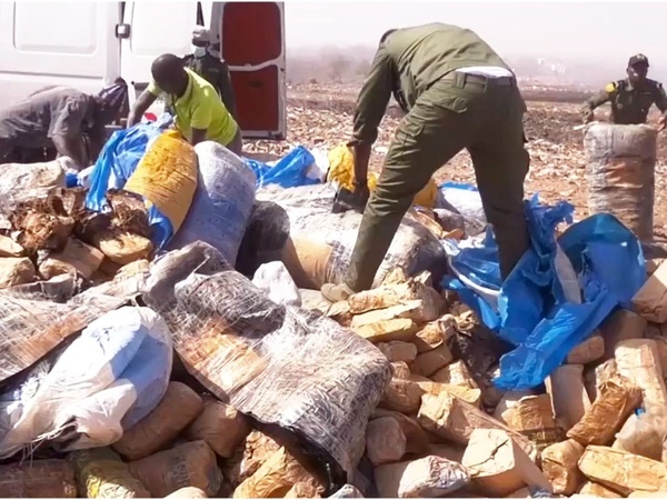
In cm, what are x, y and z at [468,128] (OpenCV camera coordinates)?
(54, -48, 382)

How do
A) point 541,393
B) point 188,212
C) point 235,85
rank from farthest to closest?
point 235,85 → point 188,212 → point 541,393

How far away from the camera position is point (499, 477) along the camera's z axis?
297 centimetres

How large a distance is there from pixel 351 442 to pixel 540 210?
5.67ft

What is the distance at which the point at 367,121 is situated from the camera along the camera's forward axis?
4.13m

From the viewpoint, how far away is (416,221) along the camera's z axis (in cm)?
444

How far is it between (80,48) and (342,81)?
790cm

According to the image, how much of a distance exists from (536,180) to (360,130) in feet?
19.5

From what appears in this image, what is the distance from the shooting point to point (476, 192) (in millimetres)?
5303

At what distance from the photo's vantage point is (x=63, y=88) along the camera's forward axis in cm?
594

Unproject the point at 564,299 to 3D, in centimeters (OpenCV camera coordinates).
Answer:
(94, 20, 392)

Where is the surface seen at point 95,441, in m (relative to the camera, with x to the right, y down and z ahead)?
(-0.73, 0.58, 2.92)

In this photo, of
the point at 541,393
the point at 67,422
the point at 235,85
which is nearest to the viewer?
the point at 67,422

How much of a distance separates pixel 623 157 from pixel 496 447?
137 inches

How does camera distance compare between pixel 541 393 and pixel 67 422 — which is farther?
pixel 541 393

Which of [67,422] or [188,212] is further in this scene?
[188,212]

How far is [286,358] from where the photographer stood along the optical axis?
3.25m

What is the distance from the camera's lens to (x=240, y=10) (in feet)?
25.6

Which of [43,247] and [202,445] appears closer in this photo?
[202,445]

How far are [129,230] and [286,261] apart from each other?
749 millimetres

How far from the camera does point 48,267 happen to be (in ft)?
12.0

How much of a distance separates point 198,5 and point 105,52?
79cm

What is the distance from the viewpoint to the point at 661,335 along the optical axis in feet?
12.8
